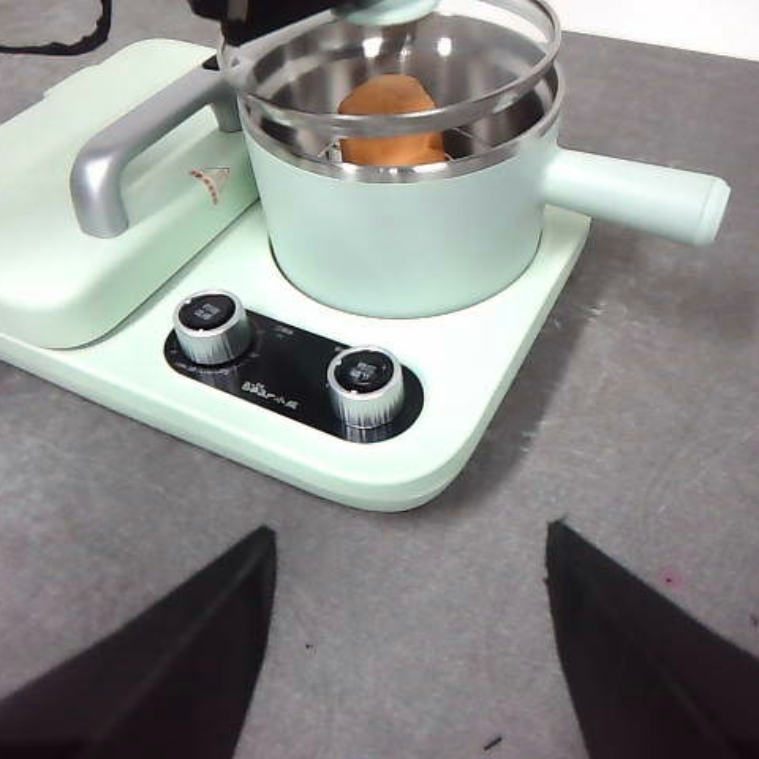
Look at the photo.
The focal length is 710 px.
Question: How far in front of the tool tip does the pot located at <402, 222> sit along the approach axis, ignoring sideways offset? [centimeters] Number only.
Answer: 21.4

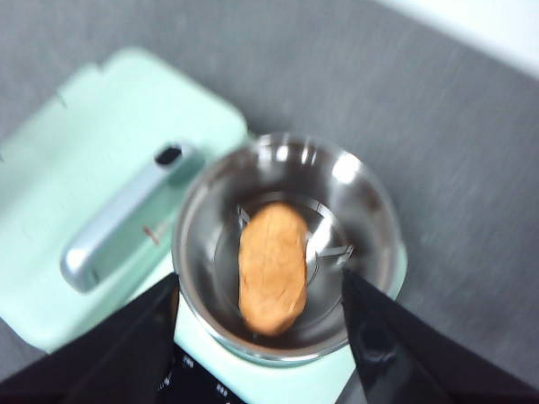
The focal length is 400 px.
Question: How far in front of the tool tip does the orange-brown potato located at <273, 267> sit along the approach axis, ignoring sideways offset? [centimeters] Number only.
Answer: 13.0

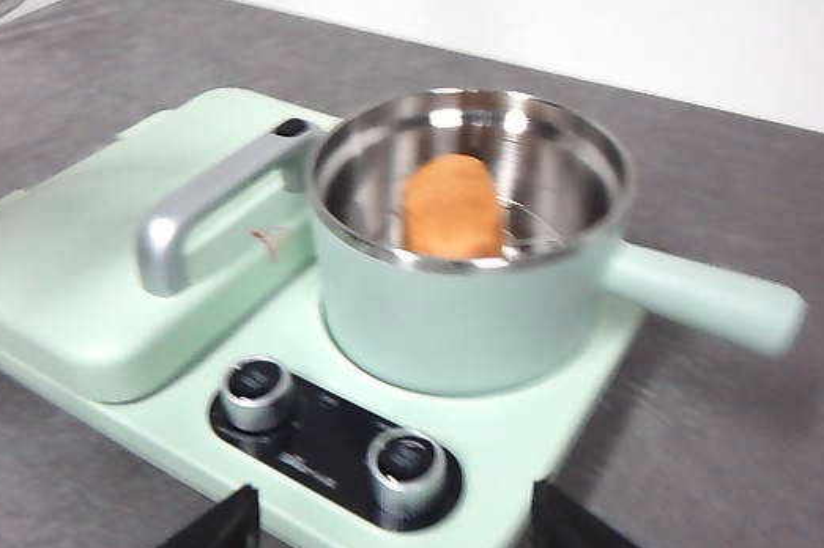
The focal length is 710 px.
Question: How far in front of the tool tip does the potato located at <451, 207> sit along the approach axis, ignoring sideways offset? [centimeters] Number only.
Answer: 22.4

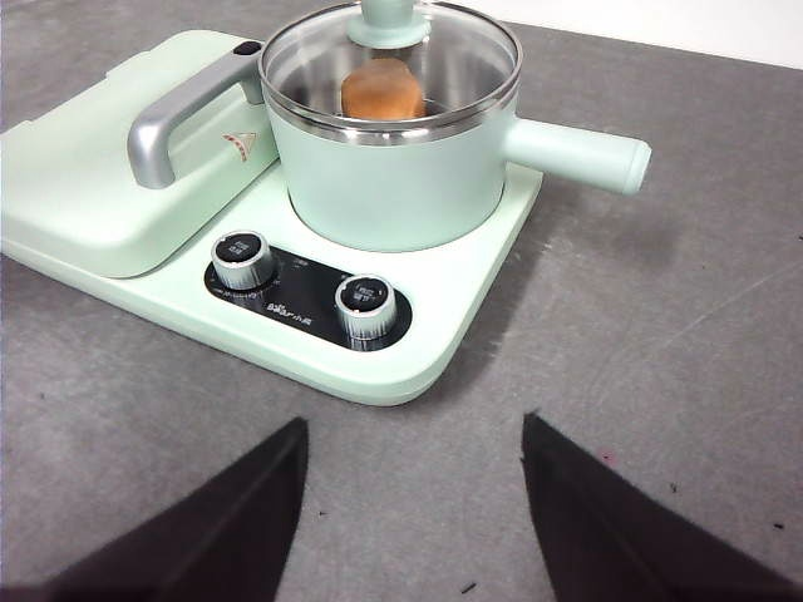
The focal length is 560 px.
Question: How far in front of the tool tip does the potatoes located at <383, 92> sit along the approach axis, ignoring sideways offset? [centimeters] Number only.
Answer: 25.2

